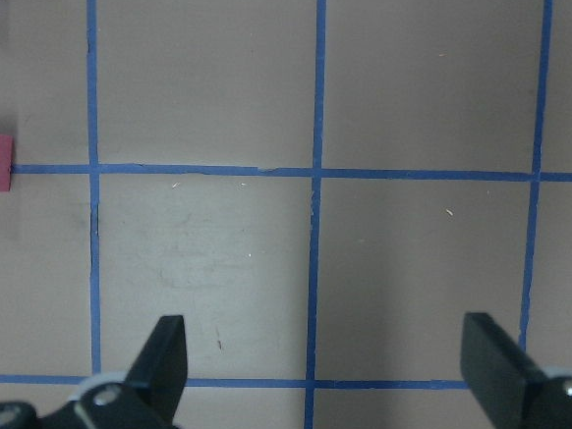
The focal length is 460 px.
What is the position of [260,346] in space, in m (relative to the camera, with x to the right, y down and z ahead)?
(-0.028, 0.147, 0.516)

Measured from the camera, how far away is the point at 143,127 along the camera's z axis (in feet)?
1.617

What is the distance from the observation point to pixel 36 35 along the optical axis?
484 millimetres

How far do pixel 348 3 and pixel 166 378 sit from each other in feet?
1.505

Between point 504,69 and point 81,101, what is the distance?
454 mm

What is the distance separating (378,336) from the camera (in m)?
0.515

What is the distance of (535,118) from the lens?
1.622 ft

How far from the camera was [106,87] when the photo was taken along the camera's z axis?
1.604 feet

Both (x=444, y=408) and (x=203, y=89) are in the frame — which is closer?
(x=203, y=89)

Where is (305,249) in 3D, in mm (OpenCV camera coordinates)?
(21, 39, 506)

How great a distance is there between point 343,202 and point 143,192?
0.218m

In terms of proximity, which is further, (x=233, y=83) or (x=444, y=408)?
(x=444, y=408)

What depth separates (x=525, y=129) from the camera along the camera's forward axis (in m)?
0.495

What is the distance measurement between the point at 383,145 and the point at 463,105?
0.314 feet

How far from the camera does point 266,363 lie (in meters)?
0.517

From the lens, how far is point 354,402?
1.713 ft

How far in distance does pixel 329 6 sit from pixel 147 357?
1.491ft

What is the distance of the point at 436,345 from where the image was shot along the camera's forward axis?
0.517 meters

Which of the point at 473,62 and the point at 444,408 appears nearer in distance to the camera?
the point at 473,62

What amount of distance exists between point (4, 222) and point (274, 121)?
313 mm

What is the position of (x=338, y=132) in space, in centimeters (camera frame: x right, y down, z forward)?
(5.7, -8.9, 49.5)
